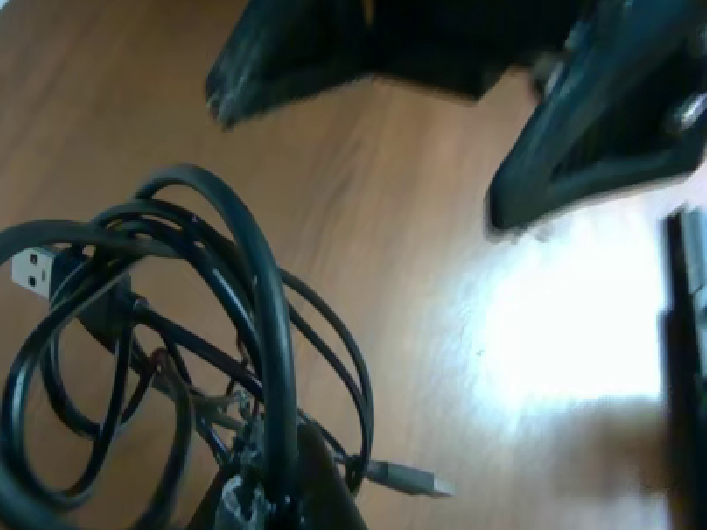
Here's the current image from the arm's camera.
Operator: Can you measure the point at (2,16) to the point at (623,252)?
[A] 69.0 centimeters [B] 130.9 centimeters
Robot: [A]
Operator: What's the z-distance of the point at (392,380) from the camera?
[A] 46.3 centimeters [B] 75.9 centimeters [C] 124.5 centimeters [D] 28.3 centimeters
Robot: [A]
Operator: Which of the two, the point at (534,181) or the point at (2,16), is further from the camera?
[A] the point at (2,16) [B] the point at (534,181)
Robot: [A]
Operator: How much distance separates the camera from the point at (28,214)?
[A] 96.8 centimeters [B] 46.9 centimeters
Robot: [B]
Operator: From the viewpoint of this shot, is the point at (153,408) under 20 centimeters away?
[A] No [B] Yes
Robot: [A]
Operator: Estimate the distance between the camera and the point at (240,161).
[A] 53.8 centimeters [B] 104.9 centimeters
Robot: [A]
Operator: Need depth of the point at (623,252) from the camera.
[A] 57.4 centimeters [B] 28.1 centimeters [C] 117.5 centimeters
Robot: [A]
